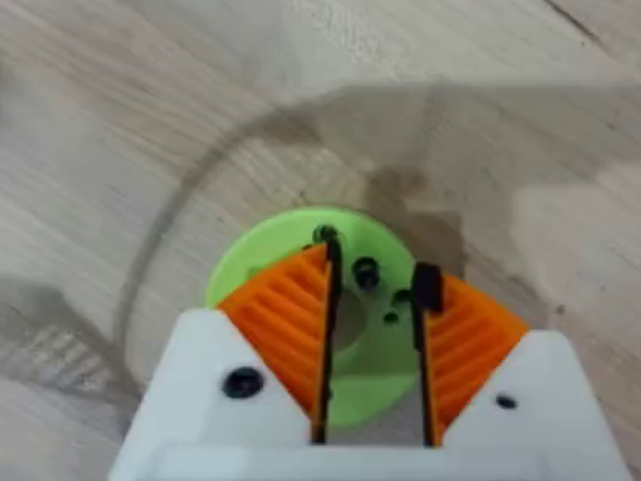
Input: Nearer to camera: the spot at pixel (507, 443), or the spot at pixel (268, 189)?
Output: The spot at pixel (507, 443).
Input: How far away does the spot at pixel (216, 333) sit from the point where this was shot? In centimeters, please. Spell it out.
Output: Sixteen centimetres.
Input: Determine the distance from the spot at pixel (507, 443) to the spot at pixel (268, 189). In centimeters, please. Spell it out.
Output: Fourteen centimetres.
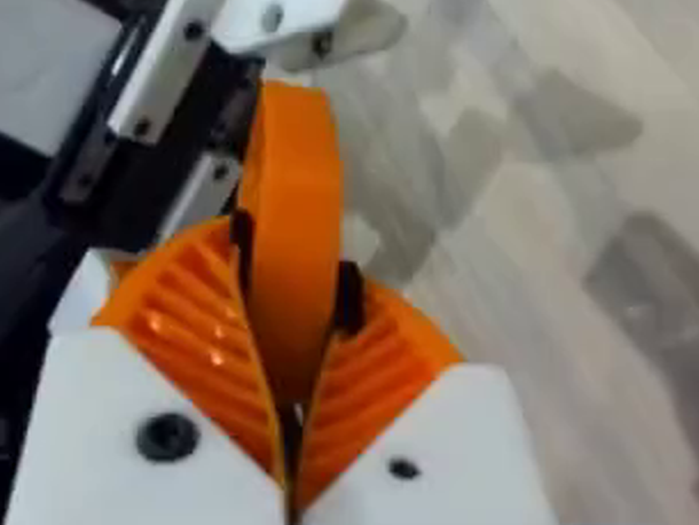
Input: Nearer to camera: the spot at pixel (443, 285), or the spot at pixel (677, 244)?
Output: The spot at pixel (677, 244).
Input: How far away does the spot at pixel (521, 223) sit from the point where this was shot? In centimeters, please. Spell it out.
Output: Forty centimetres.
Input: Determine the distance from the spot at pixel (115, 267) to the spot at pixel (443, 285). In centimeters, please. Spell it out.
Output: Eighteen centimetres.
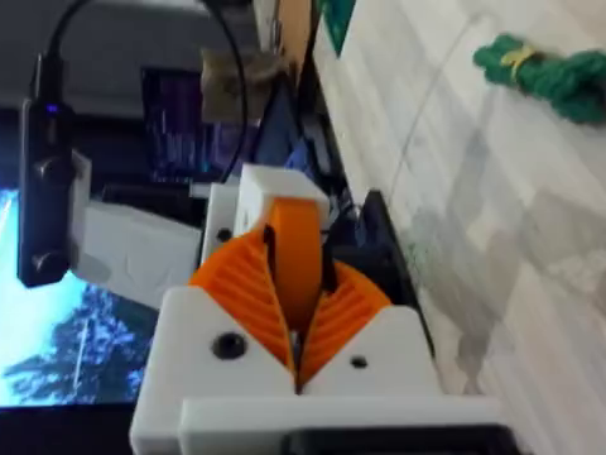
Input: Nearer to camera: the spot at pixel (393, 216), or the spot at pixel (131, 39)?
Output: The spot at pixel (393, 216).
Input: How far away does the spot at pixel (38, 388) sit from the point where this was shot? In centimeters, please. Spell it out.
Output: Two hundred forty-seven centimetres.
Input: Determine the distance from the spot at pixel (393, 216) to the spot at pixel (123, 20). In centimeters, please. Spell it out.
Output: Three hundred three centimetres.
